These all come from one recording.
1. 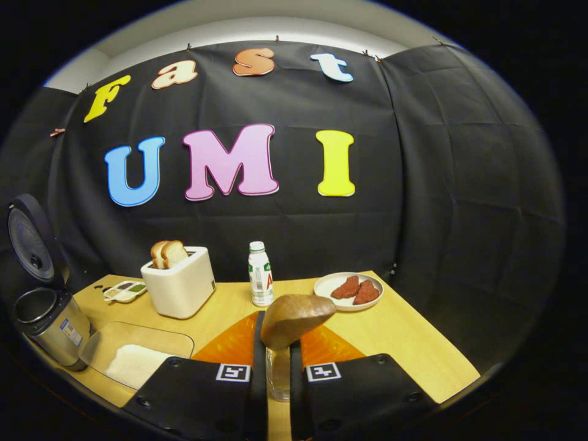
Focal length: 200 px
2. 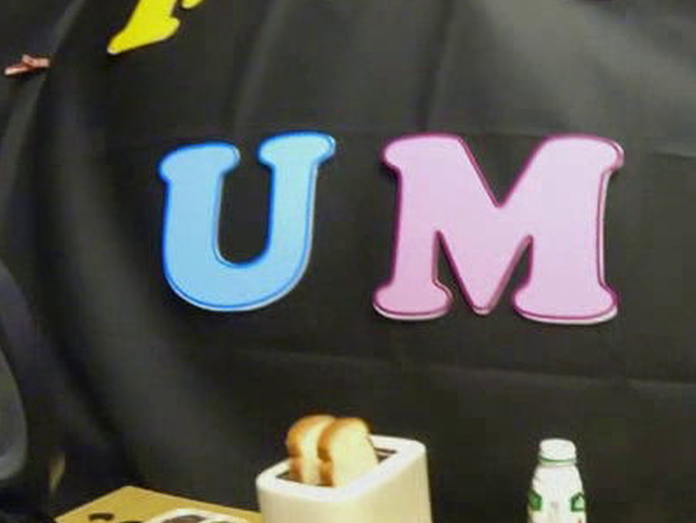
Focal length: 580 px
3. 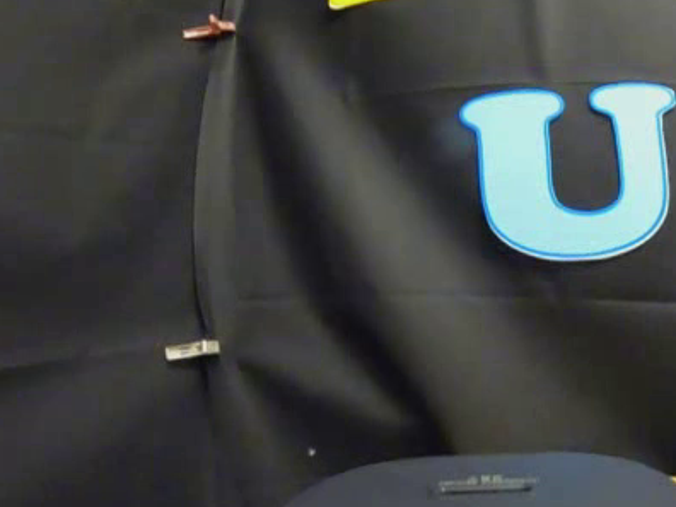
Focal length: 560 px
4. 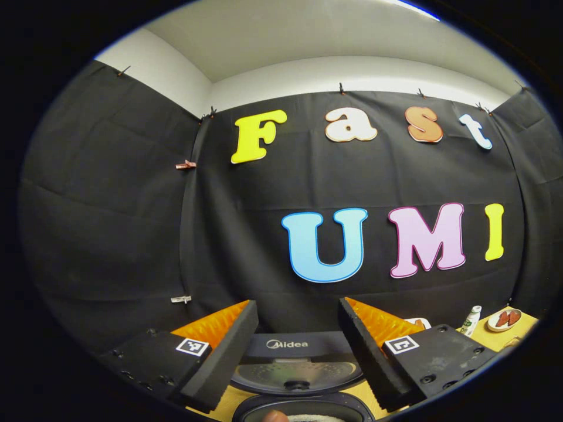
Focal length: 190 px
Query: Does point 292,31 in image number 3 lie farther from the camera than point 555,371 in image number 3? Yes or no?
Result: yes
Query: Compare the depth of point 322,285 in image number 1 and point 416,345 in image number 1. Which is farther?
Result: Of point 322,285 in image number 1 and point 416,345 in image number 1, the one farther from the camera is point 322,285 in image number 1.
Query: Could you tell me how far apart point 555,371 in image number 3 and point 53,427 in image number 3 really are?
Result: The distance separating point 555,371 in image number 3 and point 53,427 in image number 3 is roughly 78.3 centimetres.
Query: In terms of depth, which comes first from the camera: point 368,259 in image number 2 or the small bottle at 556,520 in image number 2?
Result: Between point 368,259 in image number 2 and the small bottle at 556,520 in image number 2, the lens is nearest to the small bottle at 556,520 in image number 2.
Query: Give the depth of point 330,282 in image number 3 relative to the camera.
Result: Seen from the camera, point 330,282 in image number 3 lies at a depth of 91.0 centimetres.
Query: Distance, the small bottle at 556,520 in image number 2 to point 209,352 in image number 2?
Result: Measured point to point, the small bottle at 556,520 in image number 2 and point 209,352 in image number 2 are 64.2 centimetres apart.
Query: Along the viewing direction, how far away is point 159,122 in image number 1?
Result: Point 159,122 in image number 1 sits 59.2 centimetres from the camera.
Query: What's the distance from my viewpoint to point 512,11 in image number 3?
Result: Along the camera's viewing axis, point 512,11 in image number 3 is 81.0 centimetres out.
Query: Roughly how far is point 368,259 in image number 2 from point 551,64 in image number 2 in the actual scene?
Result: Measured in 3D, the distance from point 368,259 in image number 2 to point 551,64 in image number 2 is 45.5 centimetres.
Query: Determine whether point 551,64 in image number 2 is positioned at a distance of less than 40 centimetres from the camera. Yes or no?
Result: no
